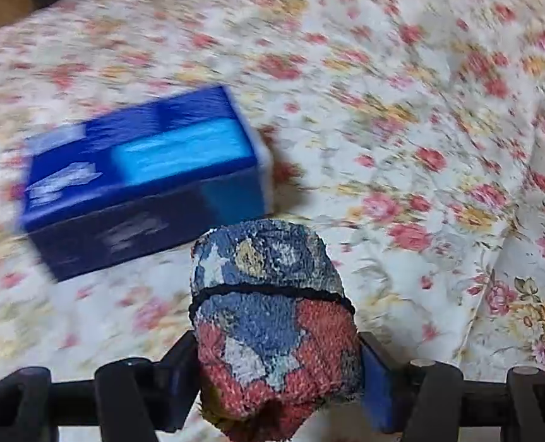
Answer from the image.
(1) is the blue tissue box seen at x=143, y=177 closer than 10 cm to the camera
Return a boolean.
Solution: false
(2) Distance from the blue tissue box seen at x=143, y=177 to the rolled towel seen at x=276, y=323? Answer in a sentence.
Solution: The distance from the rolled towel seen at x=276, y=323 to the blue tissue box seen at x=143, y=177 is 16 cm.
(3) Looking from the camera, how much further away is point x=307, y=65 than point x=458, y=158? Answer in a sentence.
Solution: The front-to-back separation from point x=458, y=158 back to point x=307, y=65 is 9 cm.
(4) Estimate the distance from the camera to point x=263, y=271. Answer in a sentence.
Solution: From the viewpoint of this photo, point x=263, y=271 is 13 cm away.
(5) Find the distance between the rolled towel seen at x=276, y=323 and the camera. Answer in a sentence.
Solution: From the look of it, the rolled towel seen at x=276, y=323 is 12 cm from the camera.
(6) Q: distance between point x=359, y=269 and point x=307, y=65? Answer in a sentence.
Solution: From point x=359, y=269 to point x=307, y=65 it is 24 cm.
